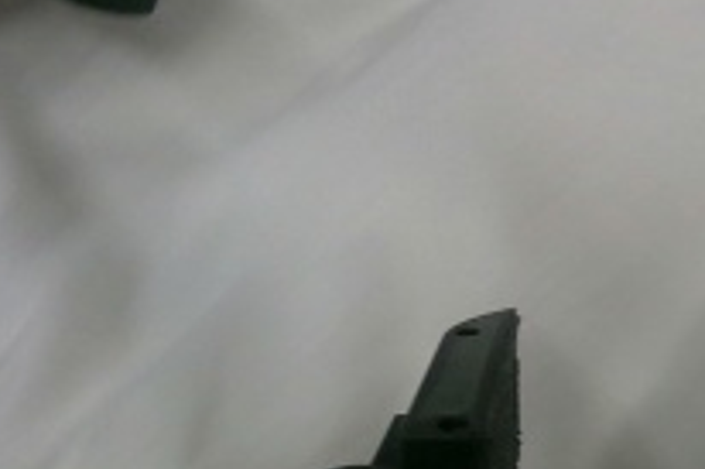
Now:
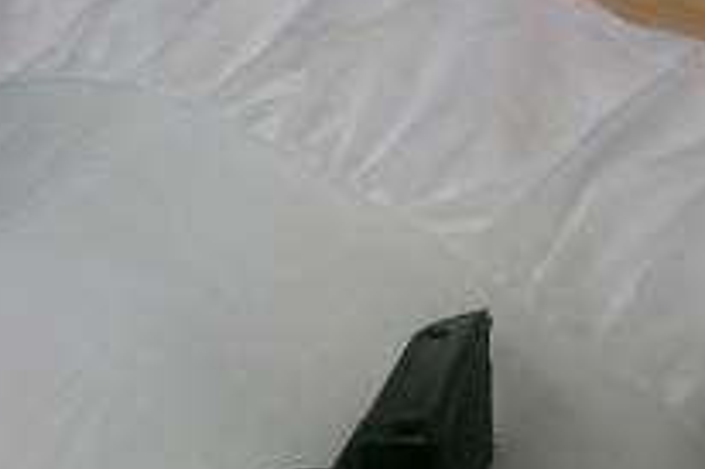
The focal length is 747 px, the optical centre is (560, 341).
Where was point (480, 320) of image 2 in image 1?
moved
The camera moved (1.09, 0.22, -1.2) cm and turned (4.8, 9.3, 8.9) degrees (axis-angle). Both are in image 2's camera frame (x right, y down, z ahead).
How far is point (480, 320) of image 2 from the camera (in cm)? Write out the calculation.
In image 1: it moved, so can't triangulate
Estimated depth ≈ 11.6 cm
